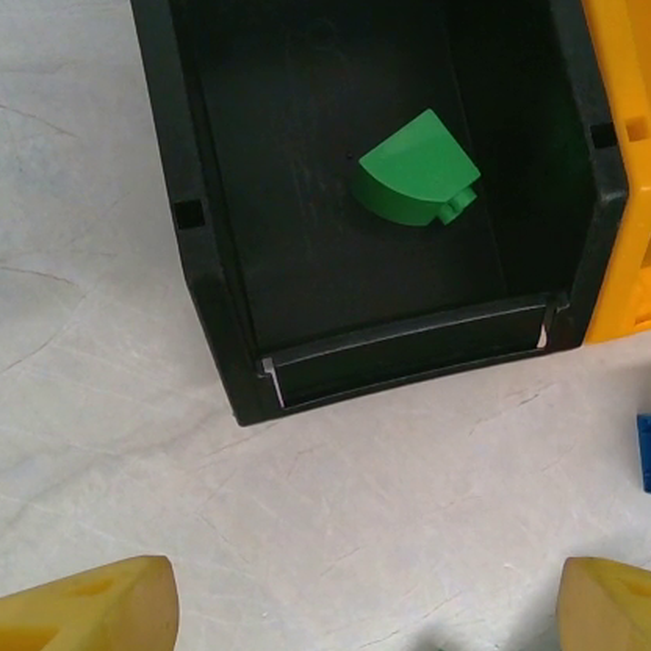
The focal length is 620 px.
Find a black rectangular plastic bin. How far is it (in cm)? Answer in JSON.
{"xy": [280, 79], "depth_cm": 23.3}
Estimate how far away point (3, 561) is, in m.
0.213
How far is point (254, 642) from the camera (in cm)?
22.3
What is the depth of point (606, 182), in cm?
16.5
